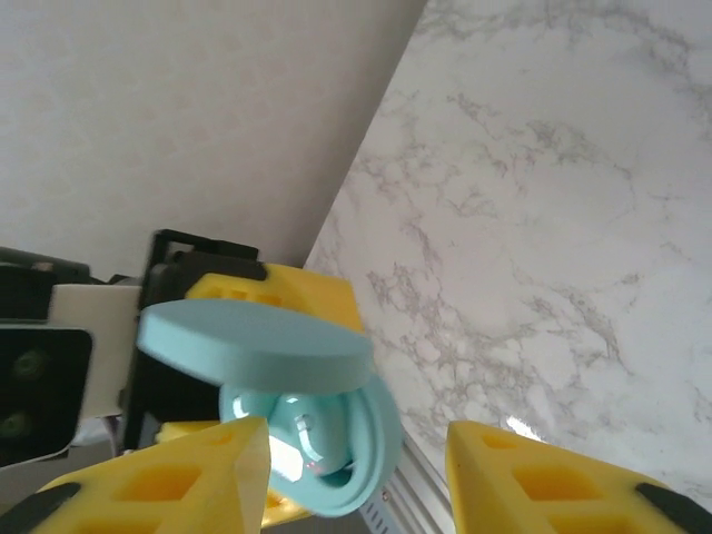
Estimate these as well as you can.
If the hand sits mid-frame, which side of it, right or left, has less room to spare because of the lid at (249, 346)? left
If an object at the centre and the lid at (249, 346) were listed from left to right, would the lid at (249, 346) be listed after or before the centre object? before
